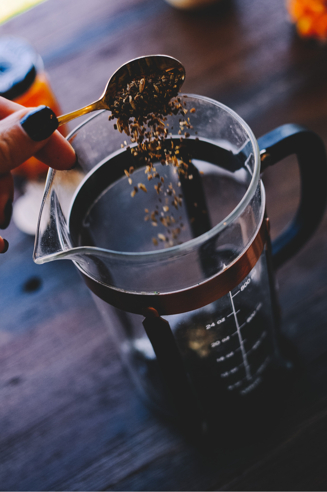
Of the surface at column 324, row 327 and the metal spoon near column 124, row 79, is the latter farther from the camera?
No.
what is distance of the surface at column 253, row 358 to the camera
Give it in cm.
30.0cm.
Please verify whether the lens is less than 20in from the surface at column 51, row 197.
Yes.
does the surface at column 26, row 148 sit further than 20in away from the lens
No.
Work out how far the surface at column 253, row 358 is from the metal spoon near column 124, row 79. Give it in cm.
13.3cm.
